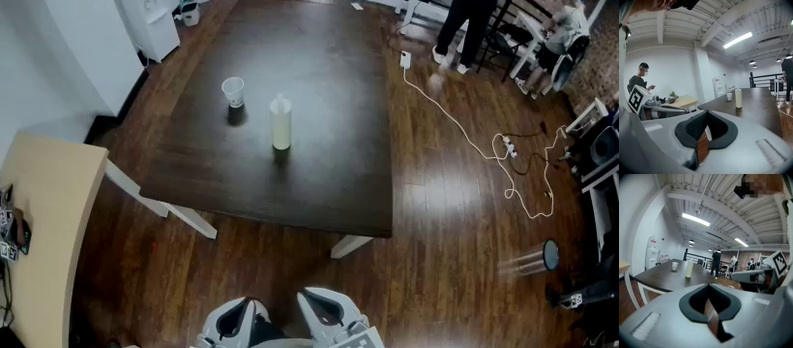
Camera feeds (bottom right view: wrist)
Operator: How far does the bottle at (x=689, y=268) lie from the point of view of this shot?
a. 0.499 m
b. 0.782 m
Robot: a.
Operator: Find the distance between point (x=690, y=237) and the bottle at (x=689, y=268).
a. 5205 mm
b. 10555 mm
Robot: a.
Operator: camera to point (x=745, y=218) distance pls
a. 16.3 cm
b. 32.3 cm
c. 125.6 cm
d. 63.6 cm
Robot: c.
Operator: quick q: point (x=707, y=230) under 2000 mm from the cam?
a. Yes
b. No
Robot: b.
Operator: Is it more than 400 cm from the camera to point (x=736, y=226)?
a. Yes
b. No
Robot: b.
